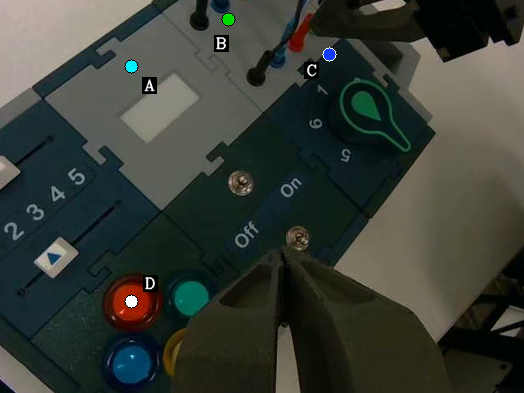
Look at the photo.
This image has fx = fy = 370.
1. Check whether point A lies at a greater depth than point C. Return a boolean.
false
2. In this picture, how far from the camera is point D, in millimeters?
Looks like 207 millimetres.
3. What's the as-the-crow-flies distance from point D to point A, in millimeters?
They're about 151 millimetres apart.
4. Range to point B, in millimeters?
About 270 millimetres from the camera.
